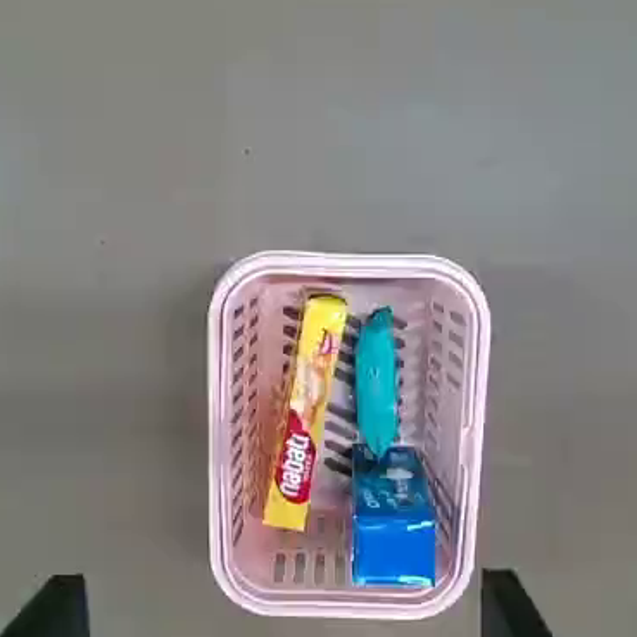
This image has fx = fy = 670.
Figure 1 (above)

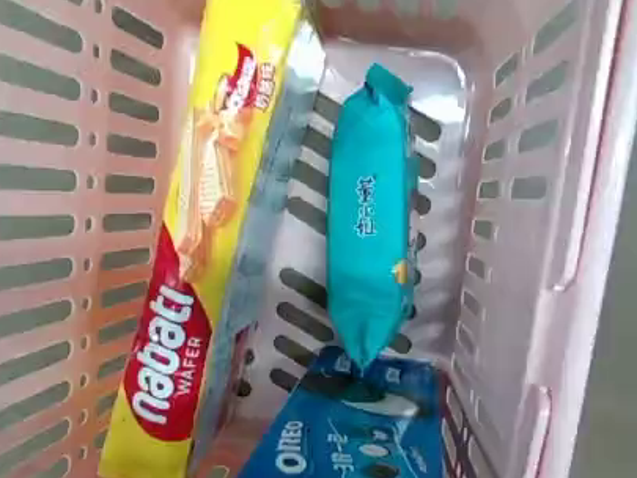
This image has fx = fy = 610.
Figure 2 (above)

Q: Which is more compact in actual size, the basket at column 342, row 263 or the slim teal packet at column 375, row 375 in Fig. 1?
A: The slim teal packet
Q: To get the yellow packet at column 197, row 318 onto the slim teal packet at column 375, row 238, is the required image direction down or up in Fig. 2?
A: Up
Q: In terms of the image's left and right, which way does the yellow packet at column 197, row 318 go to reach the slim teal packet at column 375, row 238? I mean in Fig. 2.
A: Right
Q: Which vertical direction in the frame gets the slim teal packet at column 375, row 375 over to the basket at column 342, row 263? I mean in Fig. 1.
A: Up
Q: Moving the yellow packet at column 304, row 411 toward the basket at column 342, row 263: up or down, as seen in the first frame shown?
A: Up
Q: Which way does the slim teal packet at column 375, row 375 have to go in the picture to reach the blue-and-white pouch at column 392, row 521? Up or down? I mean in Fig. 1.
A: Down
